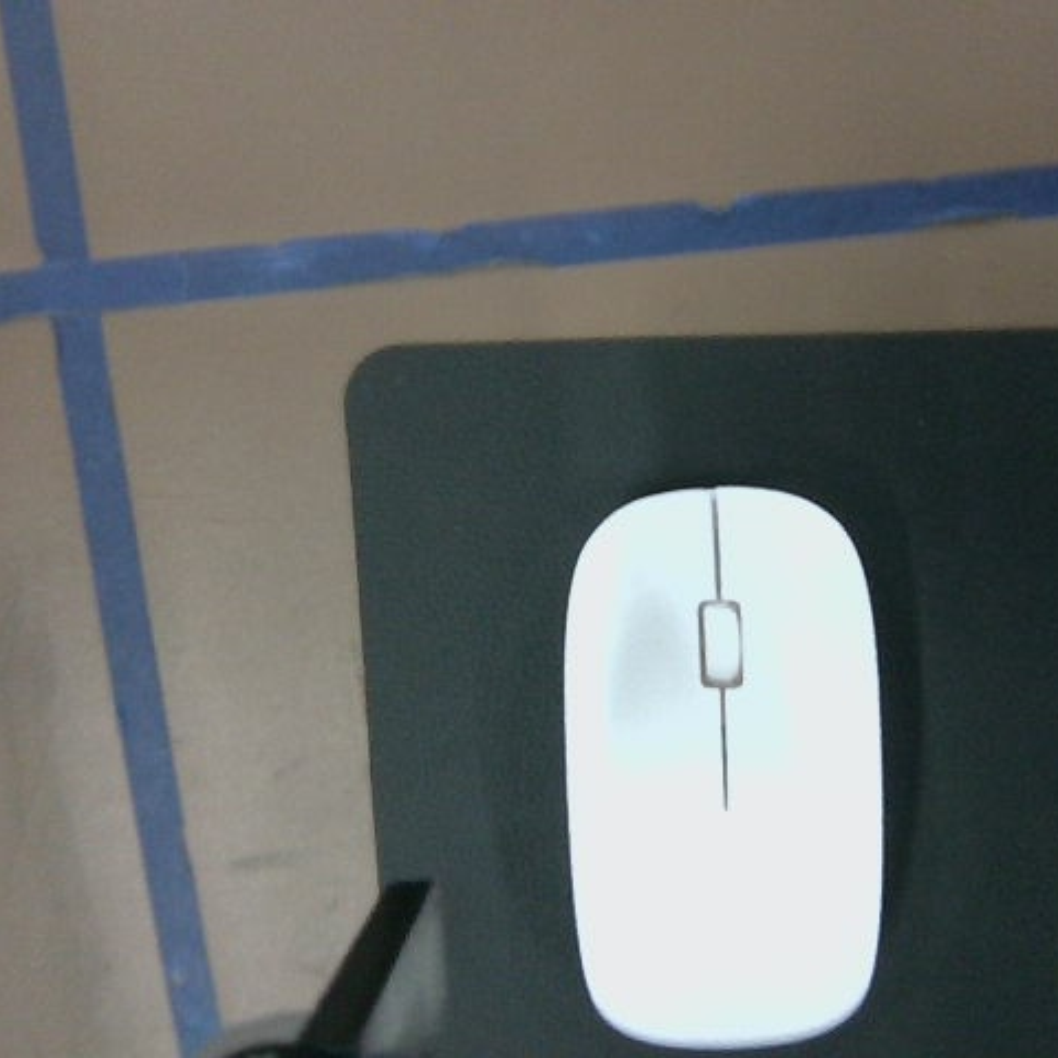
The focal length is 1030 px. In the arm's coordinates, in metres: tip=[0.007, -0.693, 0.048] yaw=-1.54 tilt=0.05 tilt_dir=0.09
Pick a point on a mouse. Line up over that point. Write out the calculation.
Mouse: pixel (721, 688)
Going straight down, the gripper lands at: (733, 823)
Error right in the image ~ -0.002 m
Error up in the image ~ 0.026 m
Image right, in the arm's axes = (cos(yaw), sin(yaw)) = (cos(-1.54), sin(-1.54)) = (0.031, -1.000)
Image up, in the arm's axes = (-sin(yaw), cos(yaw)) = (1.000, 0.031)
Move = error right * image right + error up * image up = -0.002 * (0.031, -1.000) + 0.026 * (1.000, 0.031) = (0.026, 0.003) m
New position = tip + move = (0.007, -0.693) + (0.026, 0.003) = (0.033, -0.690) m
Distance to move = sqrt(0.026**2 + 0.003**2) = 0.026 m
Lined up to begin with (within 0.02 m)? 0.026 >= 0.02, so no
